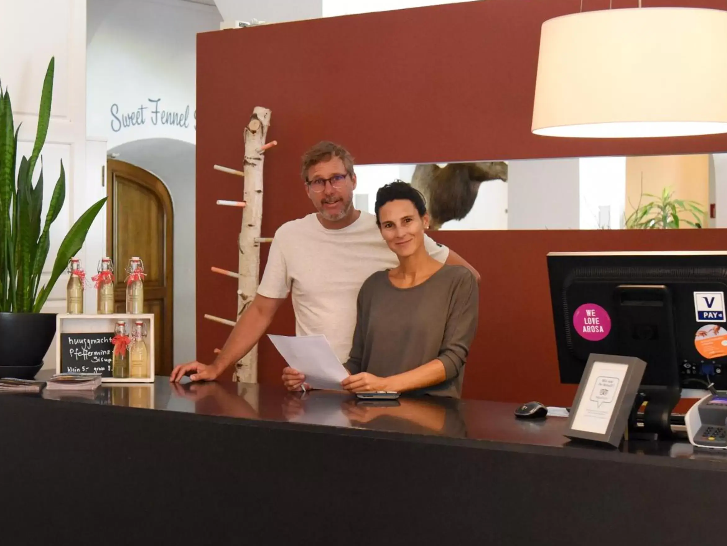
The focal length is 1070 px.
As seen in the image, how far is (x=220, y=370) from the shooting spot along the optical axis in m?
3.71

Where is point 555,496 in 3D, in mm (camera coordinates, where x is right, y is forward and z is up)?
(415, 2318, -484)

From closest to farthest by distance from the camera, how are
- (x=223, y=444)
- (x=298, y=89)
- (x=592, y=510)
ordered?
(x=592, y=510) < (x=223, y=444) < (x=298, y=89)

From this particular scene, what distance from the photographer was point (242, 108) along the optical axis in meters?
6.05

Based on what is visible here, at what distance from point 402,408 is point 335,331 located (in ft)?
3.40

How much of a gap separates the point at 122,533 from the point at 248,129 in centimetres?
318

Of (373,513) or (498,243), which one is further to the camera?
(498,243)

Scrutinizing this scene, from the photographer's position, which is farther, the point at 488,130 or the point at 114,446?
the point at 488,130

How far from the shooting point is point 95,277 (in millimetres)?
3705

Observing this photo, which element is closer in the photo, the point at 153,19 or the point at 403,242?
the point at 403,242

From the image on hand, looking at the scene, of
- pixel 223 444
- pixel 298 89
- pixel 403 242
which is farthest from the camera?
pixel 298 89

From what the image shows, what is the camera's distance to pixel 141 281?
12.1 ft

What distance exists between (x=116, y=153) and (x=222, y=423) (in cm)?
676

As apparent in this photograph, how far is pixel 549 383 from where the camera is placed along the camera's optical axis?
5075mm

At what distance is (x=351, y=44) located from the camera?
565 centimetres

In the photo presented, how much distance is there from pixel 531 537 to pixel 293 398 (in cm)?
110

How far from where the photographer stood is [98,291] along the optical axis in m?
3.66

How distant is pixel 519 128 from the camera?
16.9ft

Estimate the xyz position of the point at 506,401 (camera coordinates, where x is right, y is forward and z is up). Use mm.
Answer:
(618, 4621, -556)

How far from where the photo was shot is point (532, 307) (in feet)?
16.8

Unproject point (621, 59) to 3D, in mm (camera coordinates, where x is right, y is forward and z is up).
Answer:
(605, 2524, 501)

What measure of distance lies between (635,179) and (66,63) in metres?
2.59

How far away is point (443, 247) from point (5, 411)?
162 centimetres
